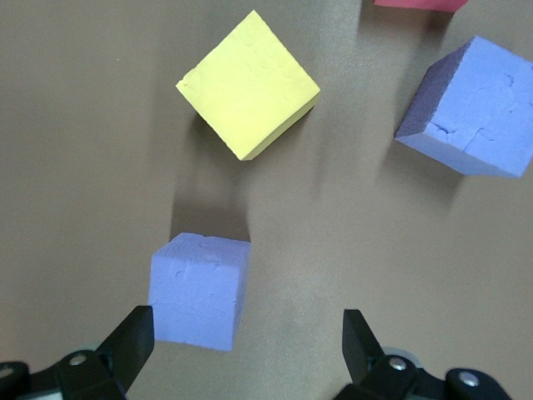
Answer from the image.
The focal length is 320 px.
From the camera's view, to catch the blue block @ (469,118) before it topples sideways into the yellow block @ (251,89), put the support on its right or left side?
=> Left.
Measuring the gap starting at the blue block @ (469,118) and ending at the gripper, which direction would the ruler point, from the camera's view, left or right?
=> Left.
If this photo were flipped upside down, would the yellow block @ (251,89) appear above the small matte purple foam cube @ (198,275)?
=> No.
